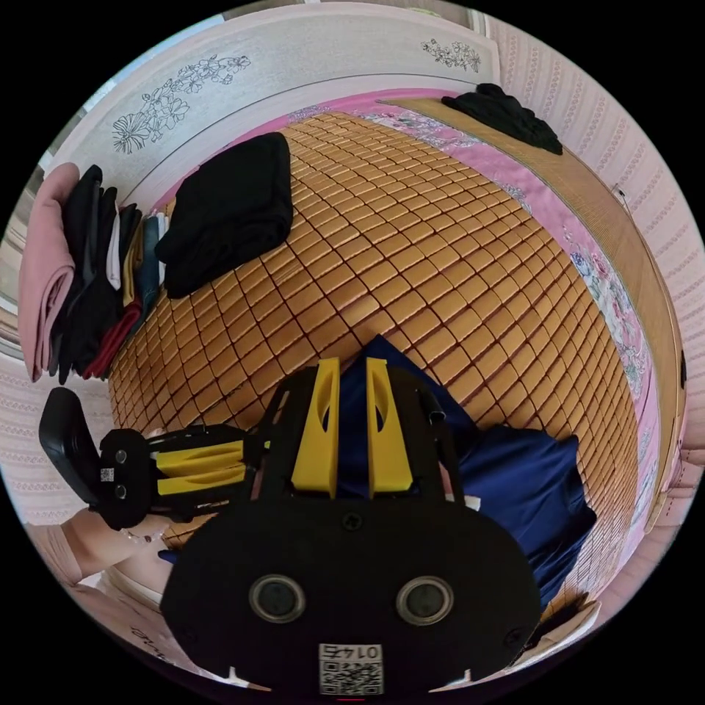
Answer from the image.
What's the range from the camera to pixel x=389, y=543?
1.5 in
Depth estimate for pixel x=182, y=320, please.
8.7 in
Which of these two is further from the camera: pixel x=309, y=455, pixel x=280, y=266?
pixel x=280, y=266
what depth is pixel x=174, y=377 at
8.2 in
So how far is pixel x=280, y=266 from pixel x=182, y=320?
6.3 in
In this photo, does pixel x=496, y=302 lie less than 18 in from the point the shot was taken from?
yes
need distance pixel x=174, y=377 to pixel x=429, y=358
12.2 in
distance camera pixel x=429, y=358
7.3 in
